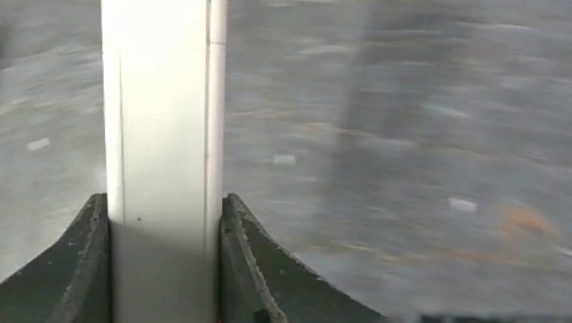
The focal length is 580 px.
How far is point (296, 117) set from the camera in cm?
25.6

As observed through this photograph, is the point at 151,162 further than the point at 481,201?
No

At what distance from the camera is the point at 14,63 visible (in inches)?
10.59

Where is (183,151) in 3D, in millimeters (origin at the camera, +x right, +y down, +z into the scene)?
(-21, -2, 119)

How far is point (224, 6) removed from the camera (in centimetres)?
11.5

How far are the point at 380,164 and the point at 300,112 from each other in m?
0.04

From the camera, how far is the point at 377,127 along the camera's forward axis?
25.3 centimetres

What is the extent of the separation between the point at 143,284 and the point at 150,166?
27 millimetres

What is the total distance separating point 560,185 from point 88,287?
0.690ft

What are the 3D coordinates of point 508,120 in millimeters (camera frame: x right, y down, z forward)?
(86, -17, 250)

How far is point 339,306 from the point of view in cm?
8.2

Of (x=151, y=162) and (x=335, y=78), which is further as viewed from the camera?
(x=335, y=78)

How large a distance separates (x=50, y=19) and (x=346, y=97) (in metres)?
0.15

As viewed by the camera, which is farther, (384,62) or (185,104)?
(384,62)

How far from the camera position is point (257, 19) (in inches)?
10.24

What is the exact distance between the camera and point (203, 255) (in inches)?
4.97

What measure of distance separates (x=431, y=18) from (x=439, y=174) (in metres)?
0.07

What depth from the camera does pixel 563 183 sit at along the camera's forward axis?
247 millimetres

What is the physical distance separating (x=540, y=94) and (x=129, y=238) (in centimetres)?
18.8

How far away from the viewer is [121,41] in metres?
0.11

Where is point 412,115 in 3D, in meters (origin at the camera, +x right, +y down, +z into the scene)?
(0.050, -0.019, 0.253)
